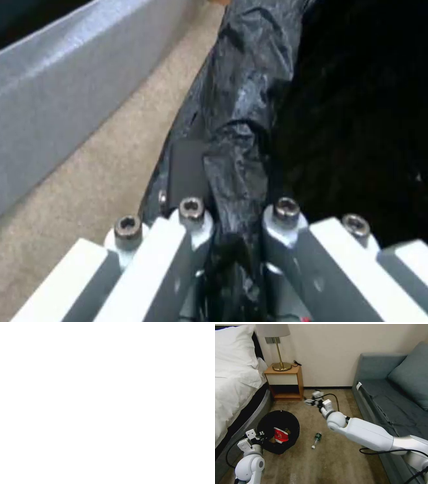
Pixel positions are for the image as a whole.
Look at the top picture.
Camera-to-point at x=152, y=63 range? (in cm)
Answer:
Roughly 65.8 cm.
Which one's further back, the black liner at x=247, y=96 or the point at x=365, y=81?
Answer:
The point at x=365, y=81.
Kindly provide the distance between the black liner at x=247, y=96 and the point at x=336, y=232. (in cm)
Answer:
Roughly 4.9 cm.
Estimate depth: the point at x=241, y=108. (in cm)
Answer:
Roughly 11.5 cm.
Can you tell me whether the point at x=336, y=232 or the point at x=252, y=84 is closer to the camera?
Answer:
The point at x=336, y=232.
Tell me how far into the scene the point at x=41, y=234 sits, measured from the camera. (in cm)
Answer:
Roughly 45.6 cm.
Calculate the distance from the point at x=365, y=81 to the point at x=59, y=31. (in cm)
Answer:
Roughly 38.4 cm.
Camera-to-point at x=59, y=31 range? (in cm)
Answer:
Roughly 41.5 cm.
